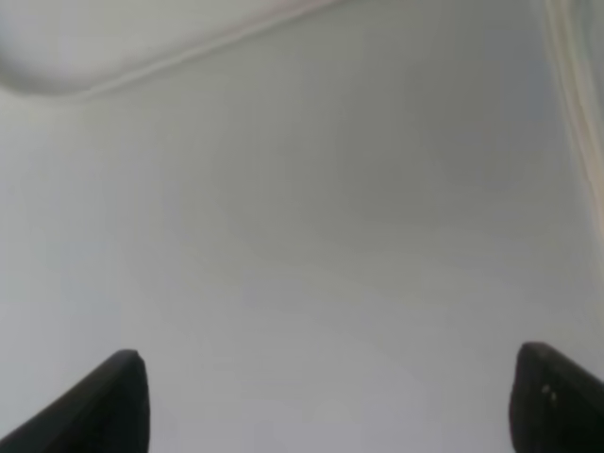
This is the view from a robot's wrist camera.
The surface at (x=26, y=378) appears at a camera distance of 186 mm.
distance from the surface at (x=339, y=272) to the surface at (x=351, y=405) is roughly 55 mm
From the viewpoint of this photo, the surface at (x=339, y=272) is 225 mm away.
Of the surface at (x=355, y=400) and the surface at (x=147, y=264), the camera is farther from the surface at (x=355, y=400).
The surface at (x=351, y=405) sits 232 mm from the camera.
